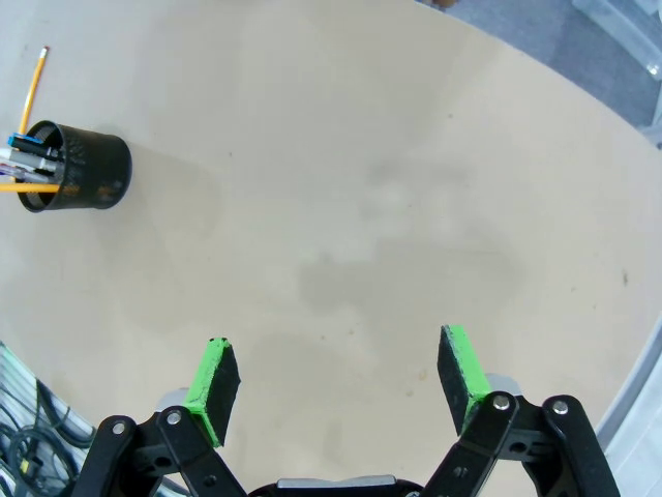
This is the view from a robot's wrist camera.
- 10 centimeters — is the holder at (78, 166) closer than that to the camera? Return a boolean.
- False
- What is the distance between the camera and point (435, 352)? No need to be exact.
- 33 centimeters.
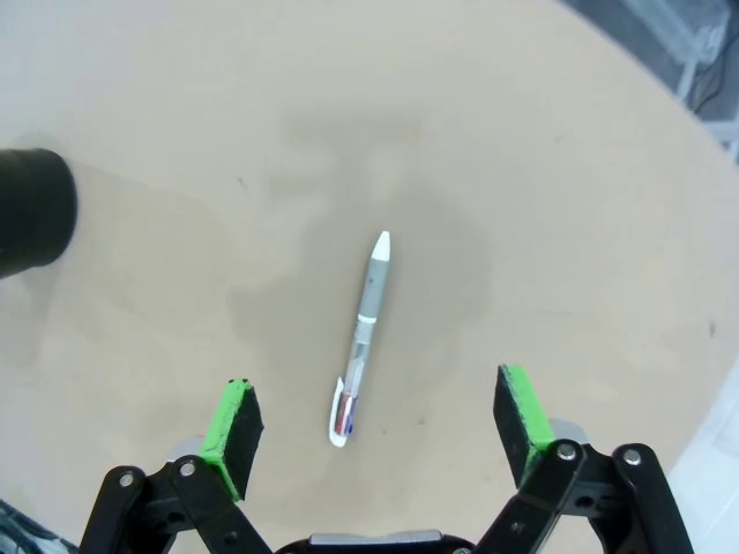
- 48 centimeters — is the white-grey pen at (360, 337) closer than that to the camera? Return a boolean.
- True
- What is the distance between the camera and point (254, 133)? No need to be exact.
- 22 centimeters.
